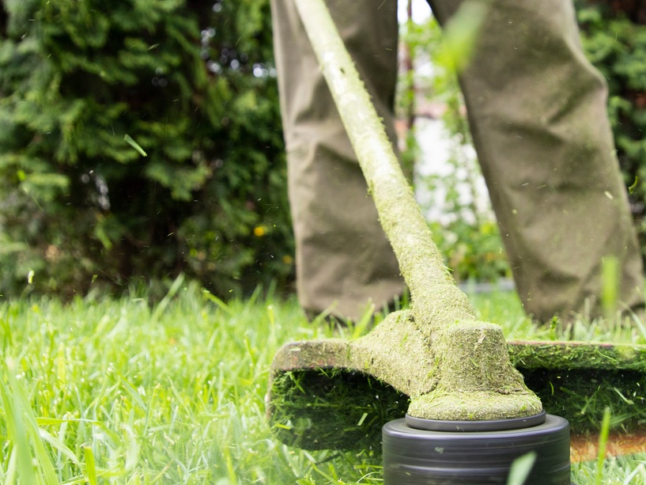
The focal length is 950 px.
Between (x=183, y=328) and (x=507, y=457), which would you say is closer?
(x=507, y=457)

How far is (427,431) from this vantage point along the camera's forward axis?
873 millimetres

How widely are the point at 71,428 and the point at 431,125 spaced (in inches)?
186

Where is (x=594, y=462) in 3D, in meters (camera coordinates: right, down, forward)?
(0.33, 0.27, 1.16)

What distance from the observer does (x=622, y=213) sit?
1912mm

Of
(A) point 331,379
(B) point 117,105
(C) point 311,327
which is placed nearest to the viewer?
(A) point 331,379

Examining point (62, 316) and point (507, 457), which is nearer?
point (507, 457)

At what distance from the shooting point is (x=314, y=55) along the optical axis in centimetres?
210

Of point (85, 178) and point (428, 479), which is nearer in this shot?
point (428, 479)

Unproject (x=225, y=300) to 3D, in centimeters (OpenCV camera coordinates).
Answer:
(-34, 20, 350)

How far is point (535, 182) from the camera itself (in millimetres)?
1934

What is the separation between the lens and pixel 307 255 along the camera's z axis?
7.02ft

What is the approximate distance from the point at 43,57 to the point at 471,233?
1.85 metres

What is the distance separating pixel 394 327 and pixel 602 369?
11.1 inches

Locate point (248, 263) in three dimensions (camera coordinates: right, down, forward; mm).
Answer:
(-271, 76, 3633)

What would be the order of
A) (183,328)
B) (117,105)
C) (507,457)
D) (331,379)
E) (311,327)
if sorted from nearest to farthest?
(507,457)
(331,379)
(311,327)
(183,328)
(117,105)

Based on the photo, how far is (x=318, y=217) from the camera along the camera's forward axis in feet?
6.92

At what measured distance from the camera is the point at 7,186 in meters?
3.58

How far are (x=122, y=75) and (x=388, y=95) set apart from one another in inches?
57.9

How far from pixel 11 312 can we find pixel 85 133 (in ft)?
3.08

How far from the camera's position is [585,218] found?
6.24 feet

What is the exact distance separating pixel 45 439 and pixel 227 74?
2.67 metres

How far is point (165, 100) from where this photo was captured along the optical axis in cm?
355
